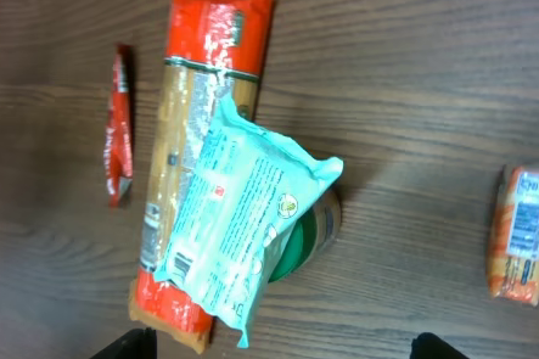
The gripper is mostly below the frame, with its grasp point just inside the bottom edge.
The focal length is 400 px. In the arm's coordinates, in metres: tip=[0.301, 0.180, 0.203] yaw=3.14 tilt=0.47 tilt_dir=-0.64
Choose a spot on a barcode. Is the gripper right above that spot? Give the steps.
Barcode: pixel (529, 214)
Spot straight below the gripper: (397, 213)
Gap right in the image ≈ 0.075 m
Gap up in the image ≈ 0.013 m
Image right, in the arm's axes = (cos(yaw), sin(yaw)) = (cos(3.14), sin(3.14)) = (-1.000, 0.002)
Image up, in the arm's axes = (-sin(yaw), cos(yaw)) = (-0.002, -1.000)
Move = gap right × image right + gap up × image up = 0.075 × (-1.000, 0.002) + 0.013 × (-0.002, -1.000) = (-0.075, -0.013) m
New position = tip + move = (0.301, 0.180) + (-0.075, -0.013) = (0.226, 0.167) m
Distance to move = √((-0.075)² + (-0.013)²) = 0.076 m
Lined up (within 0.02 m)? 0.076 ≥ 0.02, so no
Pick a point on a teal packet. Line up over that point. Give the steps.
Teal packet: pixel (259, 181)
Spot straight below the gripper: (397, 213)
Gap right in the image ≈ -0.058 m
Gap up in the image ≈ 0.030 m
Image right, in the arm's axes = (cos(yaw), sin(yaw)) = (cos(3.14), sin(3.14)) = (-1.000, 0.002)
Image up, in the arm's axes = (-sin(yaw), cos(yaw)) = (-0.002, -1.000)
Move = gap right × image right + gap up × image up = -0.058 × (-1.000, 0.002) + 0.030 × (-0.002, -1.000) = (0.058, -0.030) m
New position = tip + move = (0.301, 0.180) + (0.058, -0.030) = (0.359, 0.150) m
Distance to move = √(0.058² + (-0.030)²) = 0.065 m
Lined up before moving (within 0.02 m)? 0.065 ≥ 0.02, so no
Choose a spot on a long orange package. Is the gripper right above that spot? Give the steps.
Long orange package: pixel (219, 21)
Spot straight below the gripper: (397, 213)
Gap right in the image ≈ -0.126 m
Gap up in the image ≈ 0.138 m
Image right, in the arm's axes = (cos(yaw), sin(yaw)) = (cos(3.14), sin(3.14)) = (-1.000, 0.002)
Image up, in the arm's axes = (-sin(yaw), cos(yaw)) = (-0.002, -1.000)
Move = gap right × image right + gap up × image up = -0.126 × (-1.000, 0.002) + 0.138 × (-0.002, -1.000) = (0.126, -0.138) m
New position = tip + move = (0.301, 0.180) + (0.126, -0.138) = (0.427, 0.042) m
Distance to move = √(0.126² + (-0.138)²) = 0.187 m
Lined up (within 0.02 m)? 0.187 ≥ 0.02, so no
